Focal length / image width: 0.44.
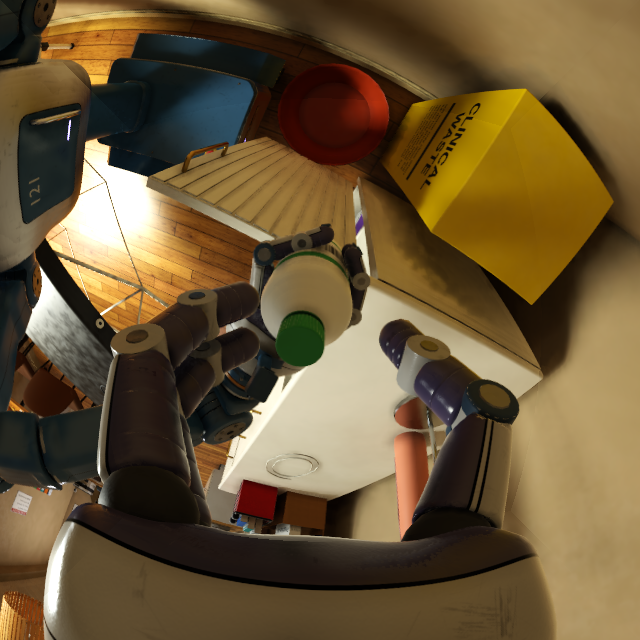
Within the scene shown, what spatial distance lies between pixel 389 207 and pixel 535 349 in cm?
58.0

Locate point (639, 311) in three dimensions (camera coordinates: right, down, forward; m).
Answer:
(0.685, -0.018, 0.321)

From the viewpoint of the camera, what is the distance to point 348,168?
3.086 feet

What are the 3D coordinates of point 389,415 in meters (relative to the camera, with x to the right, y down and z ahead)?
(0.150, 0.206, 0.574)

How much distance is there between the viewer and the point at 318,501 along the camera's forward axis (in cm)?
106.5

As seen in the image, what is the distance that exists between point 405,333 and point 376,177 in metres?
1.013

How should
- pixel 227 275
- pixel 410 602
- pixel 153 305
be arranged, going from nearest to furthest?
pixel 410 602 < pixel 227 275 < pixel 153 305

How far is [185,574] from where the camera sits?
20 mm

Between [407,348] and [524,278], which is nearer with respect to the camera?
[407,348]

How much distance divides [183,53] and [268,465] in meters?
1.372

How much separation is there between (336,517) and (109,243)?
6.094ft

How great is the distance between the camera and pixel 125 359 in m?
0.060

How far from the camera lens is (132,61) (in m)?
0.462

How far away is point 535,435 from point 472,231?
52.7 centimetres

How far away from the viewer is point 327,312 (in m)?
0.190

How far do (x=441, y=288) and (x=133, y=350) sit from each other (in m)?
0.505

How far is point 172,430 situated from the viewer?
4.9 centimetres

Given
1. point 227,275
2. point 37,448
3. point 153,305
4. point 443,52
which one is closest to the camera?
point 37,448

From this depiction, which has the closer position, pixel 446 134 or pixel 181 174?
pixel 181 174

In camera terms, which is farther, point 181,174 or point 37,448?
point 181,174

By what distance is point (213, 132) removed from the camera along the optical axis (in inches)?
25.73

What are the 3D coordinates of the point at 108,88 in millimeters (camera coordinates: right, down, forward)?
(-535, -585, 392)

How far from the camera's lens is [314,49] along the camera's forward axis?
0.649m
